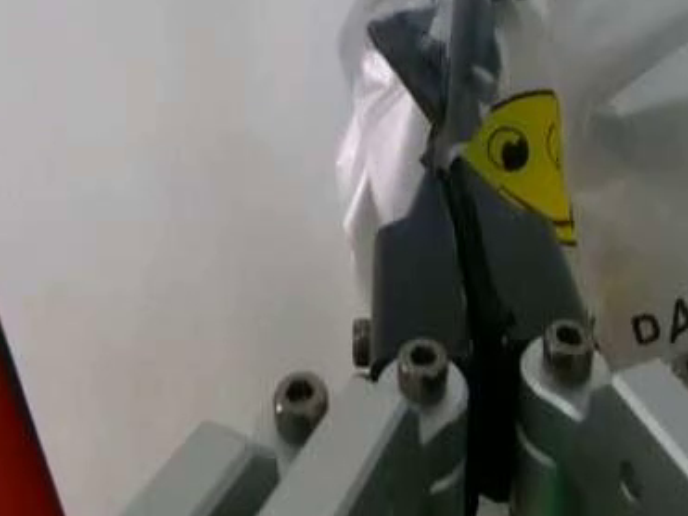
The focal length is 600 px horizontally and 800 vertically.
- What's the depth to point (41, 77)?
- 690 mm.
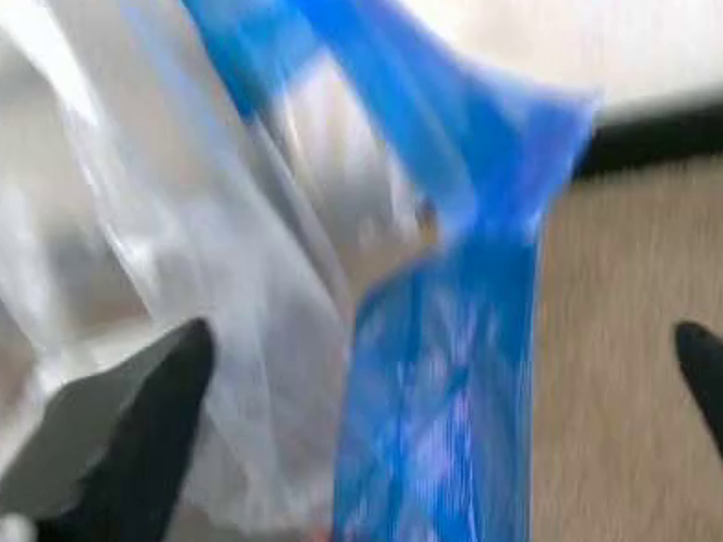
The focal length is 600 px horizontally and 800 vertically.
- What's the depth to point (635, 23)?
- 468 mm.
